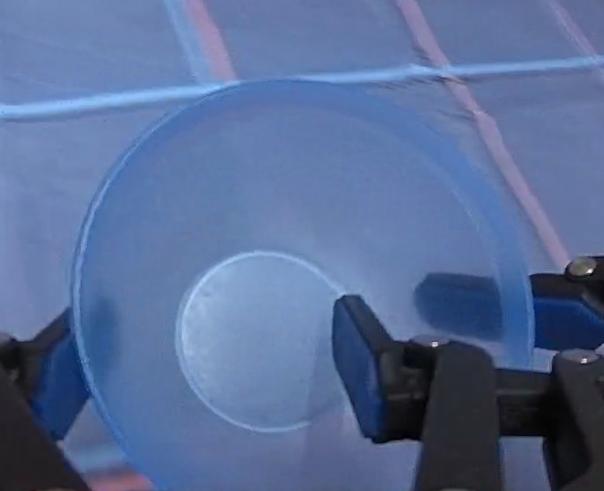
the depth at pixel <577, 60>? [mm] approximately 459 millimeters
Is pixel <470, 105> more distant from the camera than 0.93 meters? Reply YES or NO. NO
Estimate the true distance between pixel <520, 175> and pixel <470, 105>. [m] approximately 0.052 meters
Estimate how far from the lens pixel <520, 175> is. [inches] approximately 14.4 inches
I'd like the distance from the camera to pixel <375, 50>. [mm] approximately 381 millimeters
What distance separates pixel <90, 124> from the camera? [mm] approximately 289 millimeters
